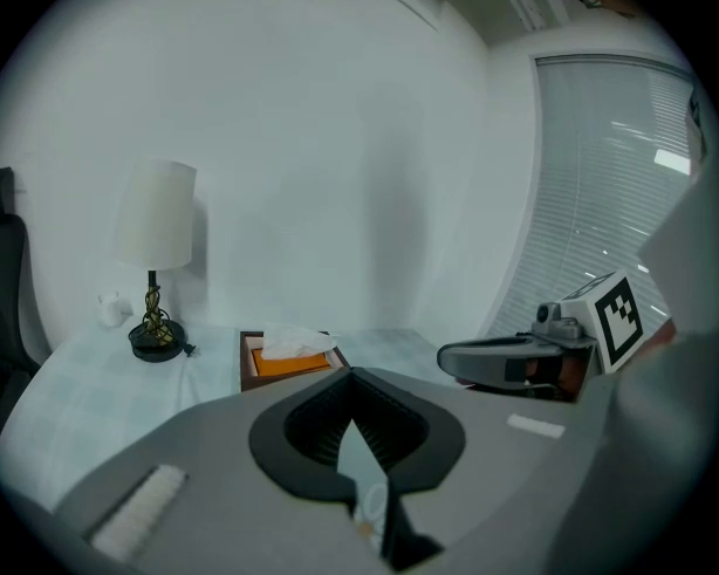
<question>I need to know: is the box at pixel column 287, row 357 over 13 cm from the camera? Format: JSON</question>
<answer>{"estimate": true}</answer>
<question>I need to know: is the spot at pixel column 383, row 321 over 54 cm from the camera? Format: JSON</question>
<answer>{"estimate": true}</answer>
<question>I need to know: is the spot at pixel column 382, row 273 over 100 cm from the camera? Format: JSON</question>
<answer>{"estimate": false}</answer>
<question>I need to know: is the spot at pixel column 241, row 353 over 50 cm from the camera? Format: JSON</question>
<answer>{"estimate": false}</answer>
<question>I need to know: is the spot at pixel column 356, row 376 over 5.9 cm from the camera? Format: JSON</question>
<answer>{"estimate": true}</answer>
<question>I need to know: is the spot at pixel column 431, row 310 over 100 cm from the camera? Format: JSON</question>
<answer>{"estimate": false}</answer>
